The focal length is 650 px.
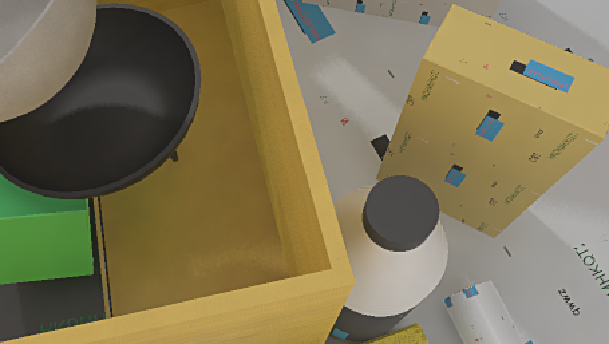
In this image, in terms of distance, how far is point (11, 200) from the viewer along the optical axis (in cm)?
33.4

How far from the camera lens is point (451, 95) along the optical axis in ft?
1.14

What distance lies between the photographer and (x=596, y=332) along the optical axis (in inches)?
17.72

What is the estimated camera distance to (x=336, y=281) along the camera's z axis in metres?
0.23

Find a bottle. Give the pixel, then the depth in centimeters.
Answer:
[388,254], 29.3 centimeters

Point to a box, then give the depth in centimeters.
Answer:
(498,119), 34.7 centimeters

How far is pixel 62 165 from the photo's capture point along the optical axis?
13.80 inches

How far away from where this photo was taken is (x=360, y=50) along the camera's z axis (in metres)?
0.53

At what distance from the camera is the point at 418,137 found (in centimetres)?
40.2
